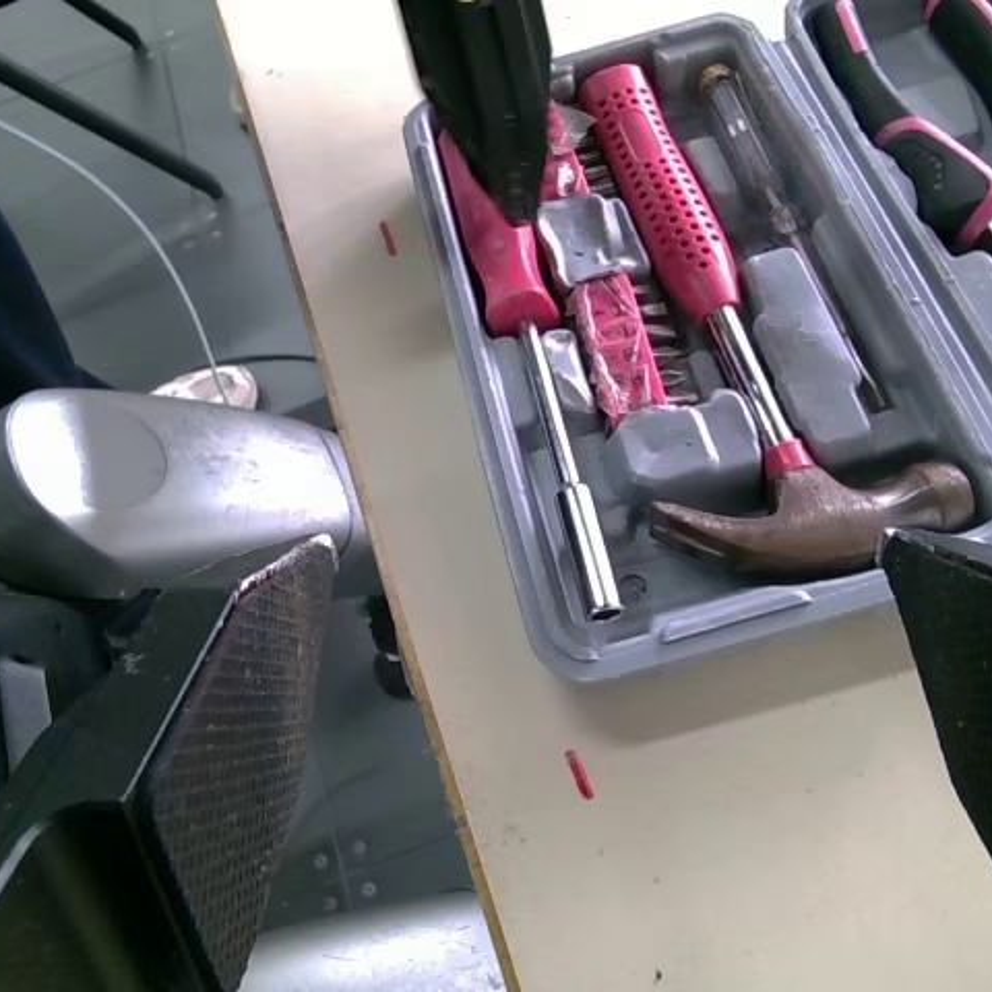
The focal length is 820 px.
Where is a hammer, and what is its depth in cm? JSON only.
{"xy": [823, 525], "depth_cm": 19.0}
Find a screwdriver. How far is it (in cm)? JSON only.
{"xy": [521, 308], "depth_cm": 22.5}
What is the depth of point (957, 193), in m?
0.222
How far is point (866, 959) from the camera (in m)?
0.172
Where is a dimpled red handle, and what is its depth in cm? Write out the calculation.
Pixel: (683, 236)
Edges: (630, 205), (694, 176)
Size in pixels = √((694 − 630)² + (205 − 176)²) = 70 px
Physical size ≈ 2.1 cm
Distance from the camera = focal length × physical size ÷ size in pixels = 820 × 2.1 ÷ 70 = 24.6 cm
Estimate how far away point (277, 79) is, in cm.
30.5
